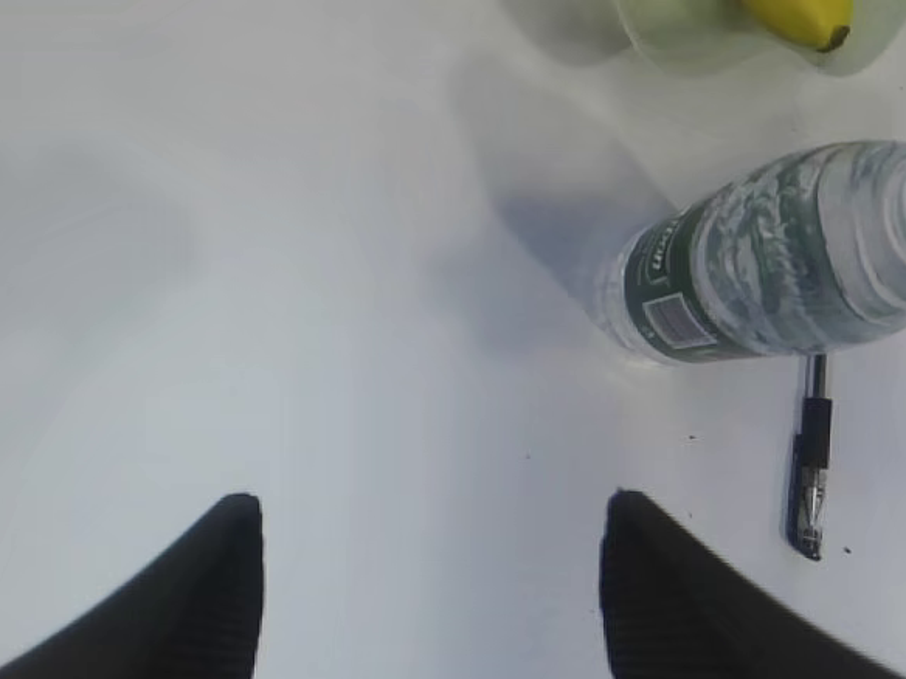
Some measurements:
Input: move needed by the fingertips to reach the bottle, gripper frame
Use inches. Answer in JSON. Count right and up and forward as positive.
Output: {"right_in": 3.9, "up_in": 0.8, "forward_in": 4.0}
